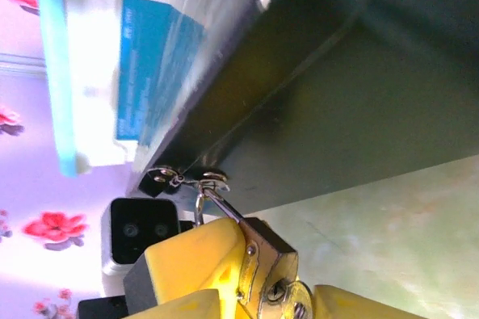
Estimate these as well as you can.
forward reach from the gripper tips to the padlock @ 266,269:
0.9 cm
the key @ 296,305 side-to-side offset from the gripper axis:
1.0 cm to the right
the padlock @ 266,269 in-plane end effector correction:
0.0 cm to the right and 0.5 cm up
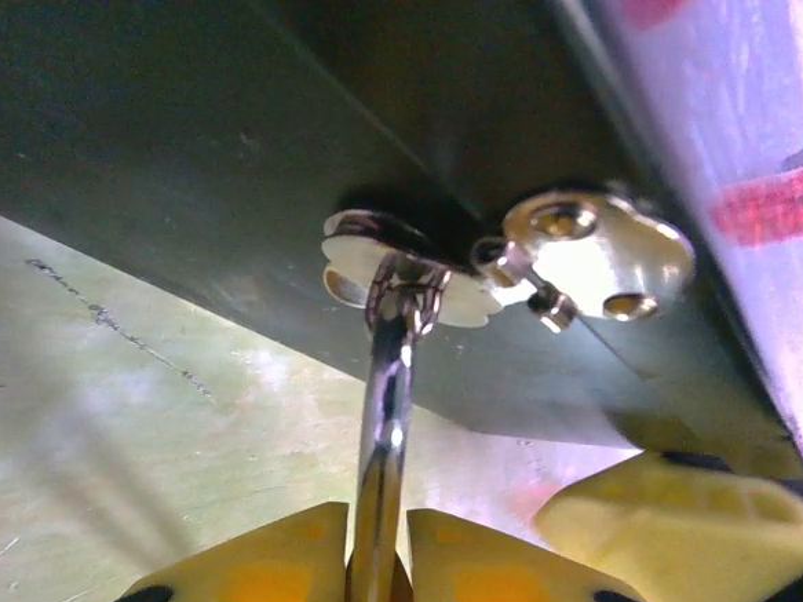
the hasp @ 407,269 side-to-side offset from the gripper axis:
0.3 cm to the right
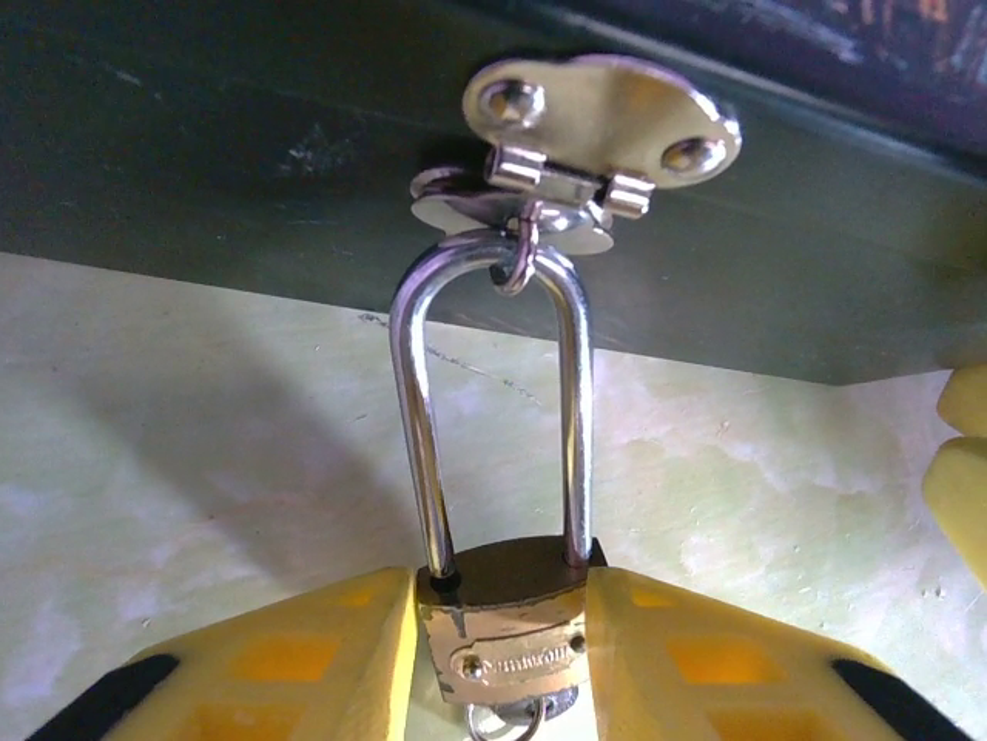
the hasp @ 602,124 side-to-side offset from the gripper axis:
0.9 cm to the right
